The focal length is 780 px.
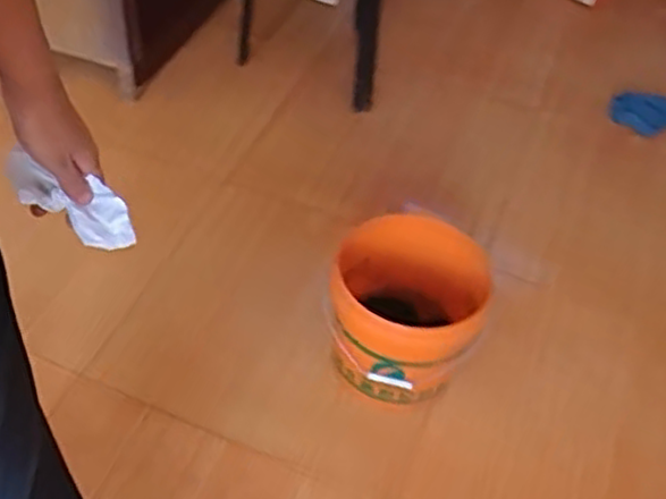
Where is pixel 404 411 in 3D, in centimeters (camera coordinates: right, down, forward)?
(12.7, 29.4, 145.7)

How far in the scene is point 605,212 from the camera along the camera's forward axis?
1749 millimetres

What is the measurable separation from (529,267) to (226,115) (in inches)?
31.26

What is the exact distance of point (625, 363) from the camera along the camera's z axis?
1.513 meters

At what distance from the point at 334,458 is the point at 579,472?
0.402 m

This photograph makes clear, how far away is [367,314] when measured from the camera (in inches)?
48.91

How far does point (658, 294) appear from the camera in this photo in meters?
1.611

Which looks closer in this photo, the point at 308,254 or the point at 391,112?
the point at 308,254

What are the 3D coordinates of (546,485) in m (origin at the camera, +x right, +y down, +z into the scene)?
(0.343, 0.386, 1.340)

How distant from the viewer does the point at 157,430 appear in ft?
4.366

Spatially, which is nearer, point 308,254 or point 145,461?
point 145,461

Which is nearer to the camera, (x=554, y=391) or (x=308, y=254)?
(x=554, y=391)

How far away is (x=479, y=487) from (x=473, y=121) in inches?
38.07

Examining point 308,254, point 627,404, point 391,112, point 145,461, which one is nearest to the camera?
point 145,461

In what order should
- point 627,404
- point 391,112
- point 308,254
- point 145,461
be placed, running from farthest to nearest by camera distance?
point 391,112 → point 308,254 → point 627,404 → point 145,461

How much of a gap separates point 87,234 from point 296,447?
32.42 inches

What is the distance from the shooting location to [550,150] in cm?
192.4

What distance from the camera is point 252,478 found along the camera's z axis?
1.283 meters

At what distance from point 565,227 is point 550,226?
0.098 feet

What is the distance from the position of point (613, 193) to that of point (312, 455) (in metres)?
0.893

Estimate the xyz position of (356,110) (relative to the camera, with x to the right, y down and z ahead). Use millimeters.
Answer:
(55, -343, 1949)

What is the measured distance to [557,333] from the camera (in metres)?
1.562

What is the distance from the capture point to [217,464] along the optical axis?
1.298 m
